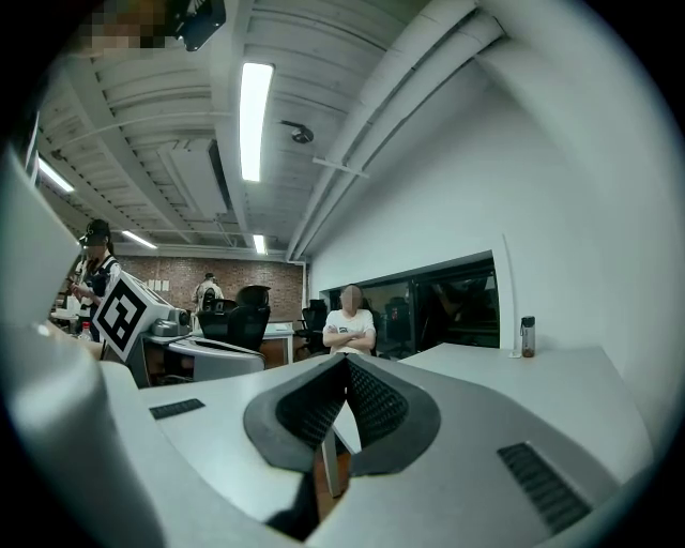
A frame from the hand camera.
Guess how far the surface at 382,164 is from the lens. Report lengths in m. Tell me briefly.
Depth: 1.77m.
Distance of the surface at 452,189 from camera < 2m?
Yes
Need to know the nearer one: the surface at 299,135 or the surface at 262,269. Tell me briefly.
It looks like the surface at 299,135 is nearer.
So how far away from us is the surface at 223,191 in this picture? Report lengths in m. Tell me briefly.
Somewhere near 1.96m.
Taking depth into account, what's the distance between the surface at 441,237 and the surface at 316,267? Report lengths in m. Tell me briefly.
Straight line: 3.35m.
